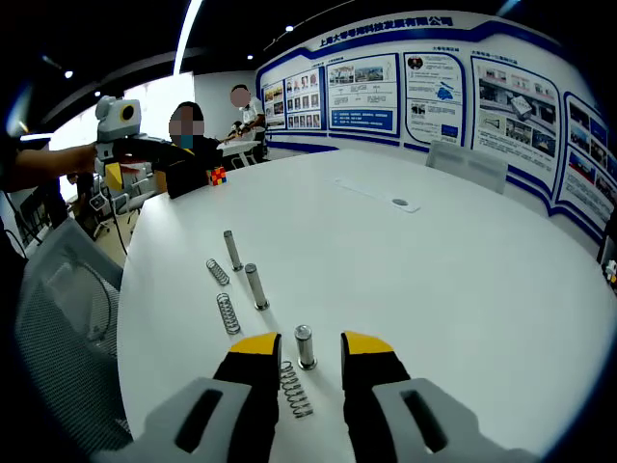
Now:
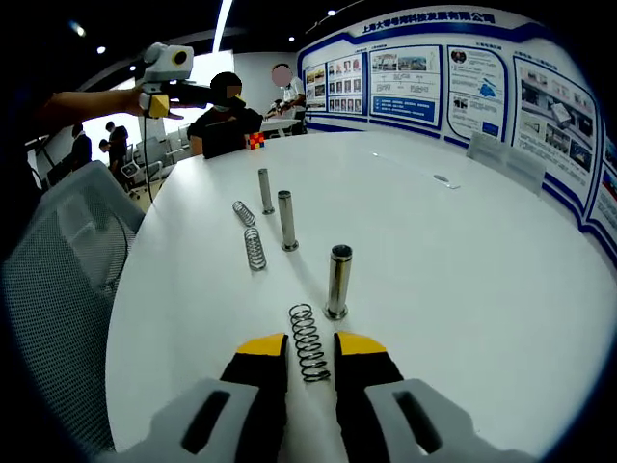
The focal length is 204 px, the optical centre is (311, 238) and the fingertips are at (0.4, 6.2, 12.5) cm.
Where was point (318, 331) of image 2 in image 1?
[300, 381]
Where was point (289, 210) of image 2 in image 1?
[256, 278]
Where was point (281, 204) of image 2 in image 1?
[249, 277]
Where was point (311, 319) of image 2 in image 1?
[293, 372]
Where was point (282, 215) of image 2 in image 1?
[250, 282]
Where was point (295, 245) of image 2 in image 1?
[266, 304]
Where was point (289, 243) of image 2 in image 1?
[261, 303]
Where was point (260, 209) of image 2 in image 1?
[230, 265]
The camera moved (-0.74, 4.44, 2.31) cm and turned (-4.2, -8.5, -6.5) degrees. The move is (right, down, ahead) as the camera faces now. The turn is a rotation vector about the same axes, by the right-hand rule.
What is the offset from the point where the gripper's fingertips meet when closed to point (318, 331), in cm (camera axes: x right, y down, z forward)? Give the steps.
Same point in image 1: (300, 381)
Lens distortion: too large to triangulate
Depth ≈ 12.6 cm
Right of the camera ≈ 0.5 cm
Down from the camera ≈ 6.2 cm
From the fingertips = (right, down, depth) − fingertips = (0.5, 6.2, 12.6) − (0.4, 6.2, 12.5) = (0.1, 0.0, 0.1) cm
Would the fingertips close on that exact spot? yes
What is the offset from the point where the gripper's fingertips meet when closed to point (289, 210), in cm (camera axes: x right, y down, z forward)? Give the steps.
Same point in image 1: (256, 278)
Lens distortion: small
Without the rotation = (256, 278) rotated by (4.2, 8.5, 6.5) degrees = (285, 257)
Disparity in y = 257 − 210 = 47 px
Pixels from centre = 257 − 238 = 19 px
Depth = (focal length × move down − pixels from centre × move ahead) ÷ disparity = (204 × 4.44 − 19 × 2.31) ÷ 47 = (905.76 − 43.89) ÷ 47 = 861.87 ÷ 47 = 18.3 cm
Right of the camera = (x − centre x) × depth ÷ focal length = (289 − 311) × 18.3 ÷ 204 = -2.0 cm
Down from the camera = (y − centre y) × depth ÷ focal length = (210 − 238) × 18.3 ÷ 204 = -2.5 cm
From the fingertips = (right, down, depth) − fingertips = (-2.0, -2.5, 18.3) − (0.4, 6.2, 12.5) = (-2.4, -8.7, 5.8) cm
Would the fingertips close on that exact spot? no
